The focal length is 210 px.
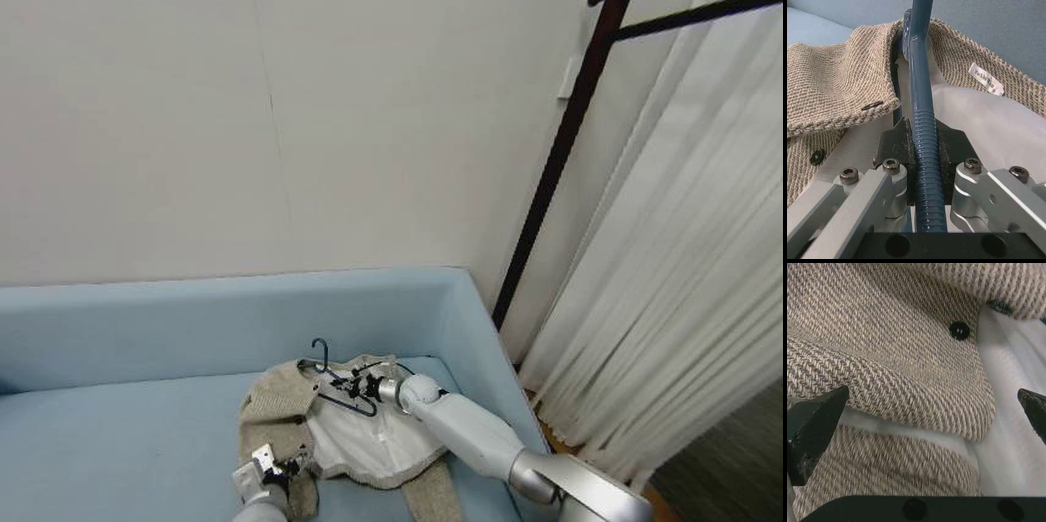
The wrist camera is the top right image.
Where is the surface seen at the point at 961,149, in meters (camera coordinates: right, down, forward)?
(0.029, 0.013, 0.142)

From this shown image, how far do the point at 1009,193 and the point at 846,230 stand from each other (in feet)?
0.22

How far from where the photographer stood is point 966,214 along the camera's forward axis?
12.7cm

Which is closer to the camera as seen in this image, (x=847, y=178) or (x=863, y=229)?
(x=863, y=229)

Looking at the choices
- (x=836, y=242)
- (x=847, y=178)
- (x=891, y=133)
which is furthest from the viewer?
(x=891, y=133)

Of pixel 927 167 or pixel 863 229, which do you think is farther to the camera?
pixel 927 167

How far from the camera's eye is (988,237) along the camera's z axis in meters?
0.08

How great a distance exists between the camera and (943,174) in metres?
0.14

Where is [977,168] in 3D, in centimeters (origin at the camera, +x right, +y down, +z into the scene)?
(3.3, 2.1, 12.0)

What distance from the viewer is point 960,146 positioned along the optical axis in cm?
14.5

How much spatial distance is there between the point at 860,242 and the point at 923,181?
67 mm

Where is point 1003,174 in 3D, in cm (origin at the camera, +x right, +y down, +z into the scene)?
(4.1, 2.1, 10.4)

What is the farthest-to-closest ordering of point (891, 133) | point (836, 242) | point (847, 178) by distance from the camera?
point (891, 133) → point (847, 178) → point (836, 242)

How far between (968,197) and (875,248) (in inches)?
2.54

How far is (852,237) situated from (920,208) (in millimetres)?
66

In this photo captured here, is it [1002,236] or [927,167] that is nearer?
[1002,236]

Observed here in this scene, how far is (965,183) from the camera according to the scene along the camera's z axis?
0.12 m

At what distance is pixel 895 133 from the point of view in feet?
0.51

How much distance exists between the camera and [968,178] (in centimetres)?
11.8

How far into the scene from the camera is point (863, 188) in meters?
0.10

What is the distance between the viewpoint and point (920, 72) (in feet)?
0.62

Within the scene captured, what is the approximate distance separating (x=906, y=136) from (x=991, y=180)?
2.71 inches
